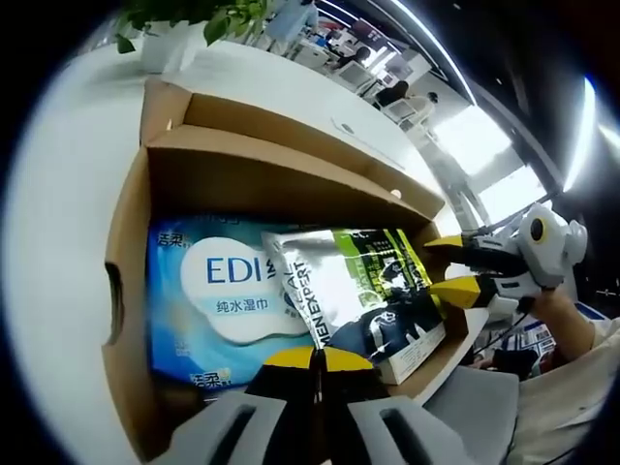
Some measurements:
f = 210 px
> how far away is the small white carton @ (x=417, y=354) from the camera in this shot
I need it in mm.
Somewhere near 148 mm.
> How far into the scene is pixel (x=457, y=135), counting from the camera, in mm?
Somewhere near 3275 mm.
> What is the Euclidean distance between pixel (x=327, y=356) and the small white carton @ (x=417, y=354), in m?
approx 0.107 m
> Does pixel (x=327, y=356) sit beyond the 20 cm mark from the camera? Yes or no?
No.
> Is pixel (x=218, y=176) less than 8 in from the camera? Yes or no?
Yes.
